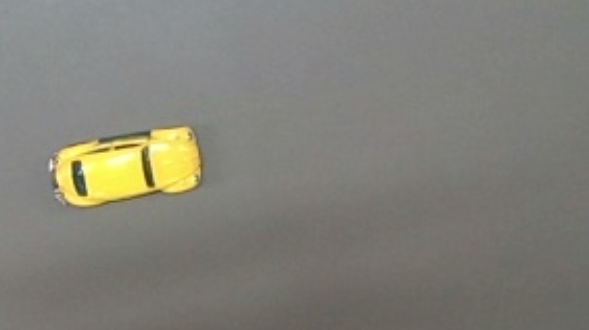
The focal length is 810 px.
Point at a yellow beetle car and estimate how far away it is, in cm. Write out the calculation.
Location: (101, 172)
Edges: (52, 178), (199, 156)
Apparent span = √((199 − 52)² + (178 − 156)²) = 149 px
True span ≈ 10.7 cm
Depth = focal length × true span / apparent span = 810 × 10.7 / 149 = 58.2 cm
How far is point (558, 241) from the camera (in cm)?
62.2
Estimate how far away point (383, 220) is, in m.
0.617
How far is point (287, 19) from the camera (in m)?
0.587
